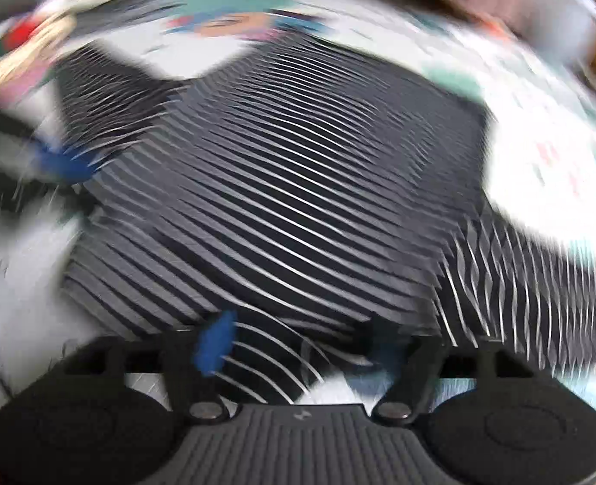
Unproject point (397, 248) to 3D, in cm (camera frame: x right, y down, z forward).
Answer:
(6.5, 0.4, 20.3)

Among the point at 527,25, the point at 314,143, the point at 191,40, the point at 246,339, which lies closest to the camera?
the point at 246,339

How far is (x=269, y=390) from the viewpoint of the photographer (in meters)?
0.146

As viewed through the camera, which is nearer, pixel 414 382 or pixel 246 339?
pixel 414 382

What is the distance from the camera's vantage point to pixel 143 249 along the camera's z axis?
18.5 cm

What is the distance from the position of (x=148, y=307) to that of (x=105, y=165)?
13.6cm

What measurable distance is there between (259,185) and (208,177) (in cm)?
3.9

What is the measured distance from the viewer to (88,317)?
15.5 centimetres

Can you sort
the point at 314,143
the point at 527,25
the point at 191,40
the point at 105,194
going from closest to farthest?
the point at 105,194, the point at 314,143, the point at 191,40, the point at 527,25

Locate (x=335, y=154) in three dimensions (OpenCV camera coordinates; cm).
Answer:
(3.0, -7.1, 25.1)

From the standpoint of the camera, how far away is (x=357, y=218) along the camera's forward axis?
214 millimetres

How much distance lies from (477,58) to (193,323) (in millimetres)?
728

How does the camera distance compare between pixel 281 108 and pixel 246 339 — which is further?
pixel 281 108

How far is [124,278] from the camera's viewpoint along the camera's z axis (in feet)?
0.564

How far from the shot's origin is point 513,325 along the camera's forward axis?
17.6cm

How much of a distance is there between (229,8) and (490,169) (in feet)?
1.882

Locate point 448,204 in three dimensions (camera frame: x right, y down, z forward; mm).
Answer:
(119, -30, 232)

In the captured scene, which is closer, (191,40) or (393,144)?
(393,144)

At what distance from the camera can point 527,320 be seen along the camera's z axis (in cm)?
17.9

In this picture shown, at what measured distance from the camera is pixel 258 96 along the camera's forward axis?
11.42 inches

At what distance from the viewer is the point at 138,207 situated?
0.666 feet

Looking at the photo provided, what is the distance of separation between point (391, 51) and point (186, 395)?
1.762ft

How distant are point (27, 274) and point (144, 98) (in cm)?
20.8
